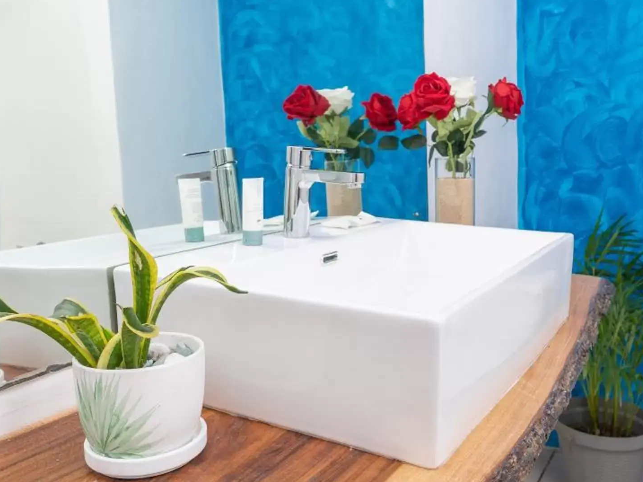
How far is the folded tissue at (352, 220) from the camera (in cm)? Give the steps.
Edge pixels: (321, 225), (375, 217)
Actual size ≈ 11.8 cm
Apparent size = √((375 − 321)² + (225 − 217)²) = 55 px
Focal length ≈ 670 px
Depth = focal length × actual size ÷ apparent size = 670 × 11.8 ÷ 55 = 143.7 cm
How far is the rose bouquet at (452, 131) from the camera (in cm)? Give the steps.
Edge pixels: (519, 88), (446, 170)
Actual size ≈ 25.8 cm
Apparent size = √((519 − 446)² + (170 − 88)²) = 110 px
Depth = focal length × actual size ÷ apparent size = 670 × 25.8 ÷ 110 = 157.1 cm
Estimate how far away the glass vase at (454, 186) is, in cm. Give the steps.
Edge pixels: (471, 155), (471, 226)
Actual size ≈ 16.6 cm
Apparent size = 226 − 155 = 71 px
Depth = focal length × actual size ÷ apparent size = 670 × 16.6 ÷ 71 = 156.6 cm
